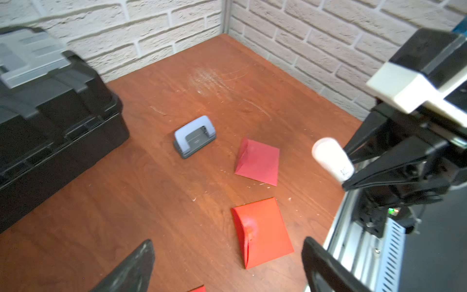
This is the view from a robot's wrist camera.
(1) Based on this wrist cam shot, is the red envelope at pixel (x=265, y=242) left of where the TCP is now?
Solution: no
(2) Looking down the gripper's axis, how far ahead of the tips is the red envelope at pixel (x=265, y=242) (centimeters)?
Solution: The red envelope at pixel (x=265, y=242) is 16.1 cm ahead.
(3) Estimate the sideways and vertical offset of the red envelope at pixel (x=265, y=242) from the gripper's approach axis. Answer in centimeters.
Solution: To center the red envelope at pixel (x=265, y=242) on the tool axis, the gripper moves 7.3 cm to the right and 22.6 cm down.
